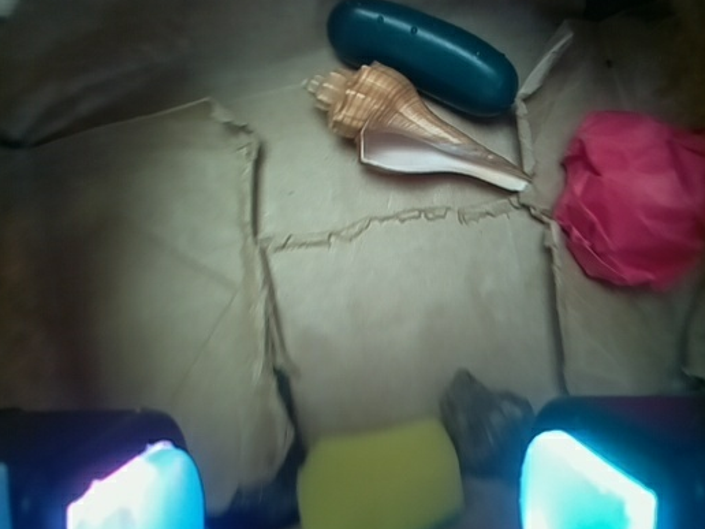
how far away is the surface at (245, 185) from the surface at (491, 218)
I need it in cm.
9.3 cm
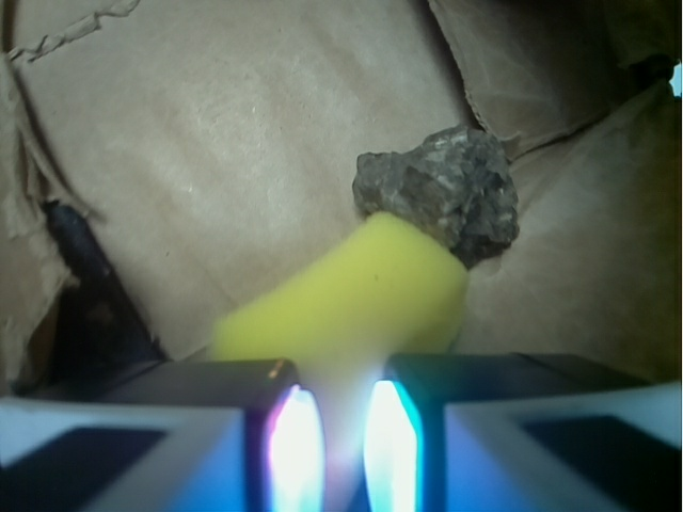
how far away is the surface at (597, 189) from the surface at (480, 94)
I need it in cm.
4.0 cm
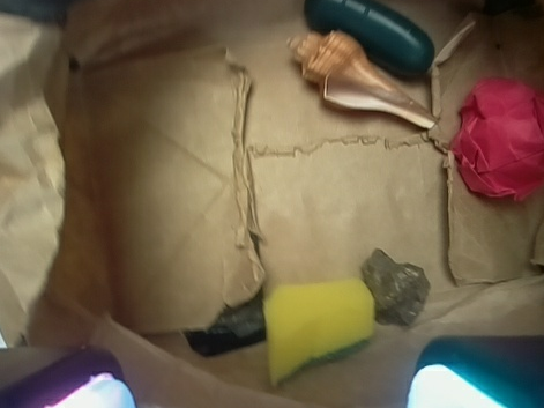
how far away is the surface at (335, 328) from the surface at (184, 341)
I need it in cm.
8.2 cm
